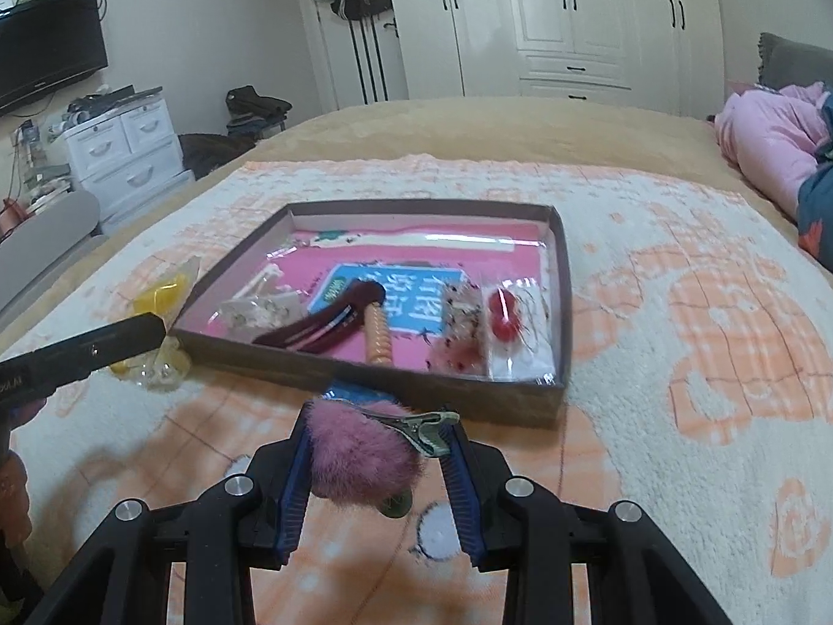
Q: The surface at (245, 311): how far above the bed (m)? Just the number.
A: 0.026
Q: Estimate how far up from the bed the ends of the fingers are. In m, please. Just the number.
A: 0.068
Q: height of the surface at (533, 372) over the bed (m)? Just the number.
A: 0.019
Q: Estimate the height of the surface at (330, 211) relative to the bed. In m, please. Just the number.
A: 0.022
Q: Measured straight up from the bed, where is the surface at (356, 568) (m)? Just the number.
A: 0.000
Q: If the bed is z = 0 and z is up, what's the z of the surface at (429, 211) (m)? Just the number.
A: 0.021
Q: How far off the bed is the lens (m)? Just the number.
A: 0.176
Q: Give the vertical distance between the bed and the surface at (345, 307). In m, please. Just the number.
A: 0.017
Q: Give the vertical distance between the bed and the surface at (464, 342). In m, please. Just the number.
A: 0.016
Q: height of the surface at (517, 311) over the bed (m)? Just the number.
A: 0.035
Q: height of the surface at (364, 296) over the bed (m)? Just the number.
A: 0.018
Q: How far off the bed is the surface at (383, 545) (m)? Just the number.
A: 0.000
